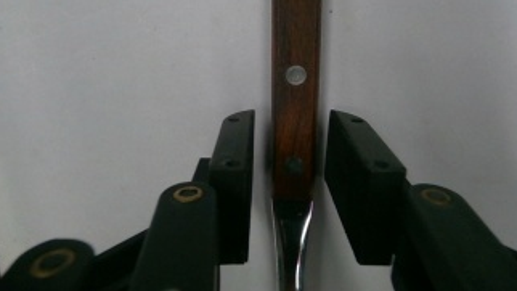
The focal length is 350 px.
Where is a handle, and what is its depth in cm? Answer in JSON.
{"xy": [297, 23], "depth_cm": 8.6}
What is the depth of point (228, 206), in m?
0.07
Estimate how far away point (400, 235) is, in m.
0.07
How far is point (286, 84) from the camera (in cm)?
8.7
